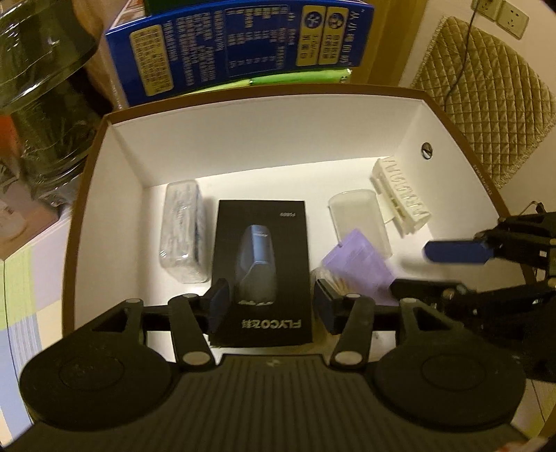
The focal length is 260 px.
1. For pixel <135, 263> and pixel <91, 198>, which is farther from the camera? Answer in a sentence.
Seen from the camera, of pixel <135, 263> and pixel <91, 198> the further one is pixel <135, 263>.
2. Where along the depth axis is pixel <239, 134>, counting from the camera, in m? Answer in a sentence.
The distance from the camera to pixel <239, 134> is 0.25 m.
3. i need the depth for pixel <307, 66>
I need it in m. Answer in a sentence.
Seen from the camera, pixel <307, 66> lies at a depth of 0.26 m.
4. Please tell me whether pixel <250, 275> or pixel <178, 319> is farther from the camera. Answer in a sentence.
Out of pixel <250, 275> and pixel <178, 319>, the one further from the camera is pixel <250, 275>.
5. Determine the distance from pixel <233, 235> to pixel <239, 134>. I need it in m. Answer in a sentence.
Pixel <233, 235> and pixel <239, 134> sit about 0.11 m from each other.
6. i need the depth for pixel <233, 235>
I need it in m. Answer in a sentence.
Pixel <233, 235> sits 0.21 m from the camera.
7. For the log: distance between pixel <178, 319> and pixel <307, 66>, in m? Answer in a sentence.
As the crow flies, pixel <178, 319> to pixel <307, 66> is 0.28 m.
